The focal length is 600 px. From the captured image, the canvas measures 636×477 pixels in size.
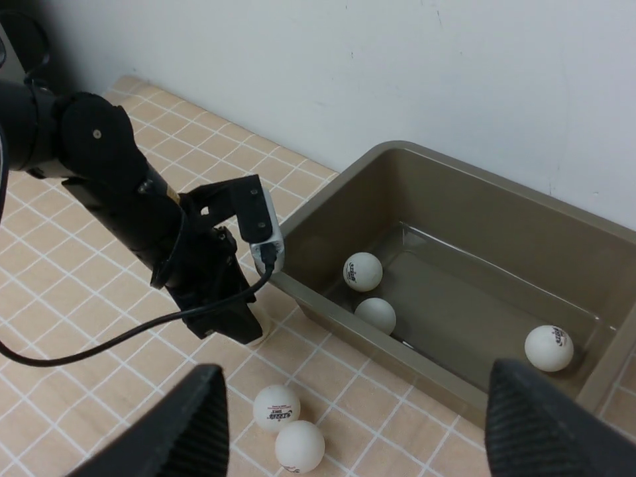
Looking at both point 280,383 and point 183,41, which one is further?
point 183,41

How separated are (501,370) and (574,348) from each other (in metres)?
0.484

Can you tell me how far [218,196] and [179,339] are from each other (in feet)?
0.596

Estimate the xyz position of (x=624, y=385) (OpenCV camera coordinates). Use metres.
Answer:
(0.266, 0.128, 0.515)

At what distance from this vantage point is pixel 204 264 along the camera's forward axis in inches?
18.96

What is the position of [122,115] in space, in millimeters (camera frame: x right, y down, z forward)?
(-132, -83, 414)

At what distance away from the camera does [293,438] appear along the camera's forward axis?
0.472 m

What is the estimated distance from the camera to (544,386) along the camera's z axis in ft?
0.329

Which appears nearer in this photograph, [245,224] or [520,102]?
[245,224]

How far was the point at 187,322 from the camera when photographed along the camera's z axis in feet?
1.572

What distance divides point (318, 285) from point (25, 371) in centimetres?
29.2

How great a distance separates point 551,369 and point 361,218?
0.780ft

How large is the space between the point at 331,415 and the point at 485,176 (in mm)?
271

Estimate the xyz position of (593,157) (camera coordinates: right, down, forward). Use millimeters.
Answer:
(234, -69, 508)

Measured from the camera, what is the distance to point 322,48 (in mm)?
647

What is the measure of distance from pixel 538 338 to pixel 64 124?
40.6 cm

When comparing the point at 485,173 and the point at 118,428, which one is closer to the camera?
the point at 118,428

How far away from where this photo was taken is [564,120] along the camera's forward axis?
1.657ft

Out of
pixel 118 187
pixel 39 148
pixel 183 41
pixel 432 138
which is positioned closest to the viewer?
pixel 39 148

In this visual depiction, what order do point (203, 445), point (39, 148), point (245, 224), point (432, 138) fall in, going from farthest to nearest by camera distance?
point (432, 138), point (245, 224), point (39, 148), point (203, 445)

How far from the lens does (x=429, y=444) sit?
19.47 inches

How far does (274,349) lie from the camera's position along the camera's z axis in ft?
1.889

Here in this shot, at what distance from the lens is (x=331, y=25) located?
62.1 cm
